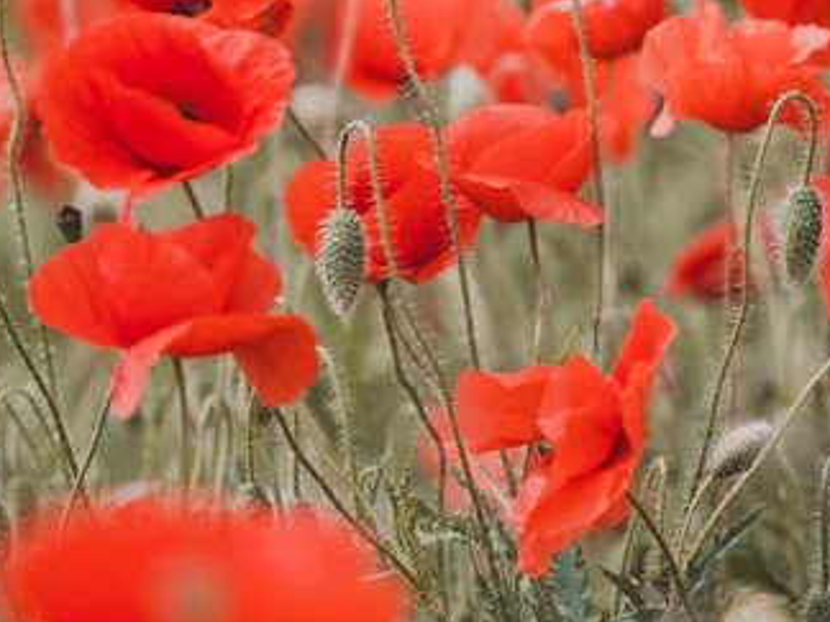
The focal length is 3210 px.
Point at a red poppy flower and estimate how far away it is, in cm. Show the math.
Location: (198, 607)
Endpoints: (8, 597), (403, 618)
Size in pixels = √((403 − 8)² + (618 − 597)²) = 396 px
True size ≈ 6.5 cm
Depth = focal length × true size / size in pixels = 3210 × 6.5 / 396 = 52.7 cm
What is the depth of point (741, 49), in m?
0.70
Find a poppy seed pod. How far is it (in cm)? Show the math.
Location: (341, 259)
Endpoints: (339, 313), (344, 211)
Size in pixels = √((344 − 339)² + (313 − 211)²) = 102 px
True size ≈ 2.0 cm
Depth = focal length × true size / size in pixels = 3210 × 2.0 / 102 = 62.9 cm
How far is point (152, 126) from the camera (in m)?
0.64
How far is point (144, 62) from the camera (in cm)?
64.6
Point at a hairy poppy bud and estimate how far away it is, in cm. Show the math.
Location: (797, 236)
Endpoints: (792, 287), (803, 188)
Size in pixels = √((803 − 792)² + (287 − 188)²) = 100 px
True size ≈ 2.1 cm
Depth = focal length × true size / size in pixels = 3210 × 2.1 / 100 = 67.4 cm
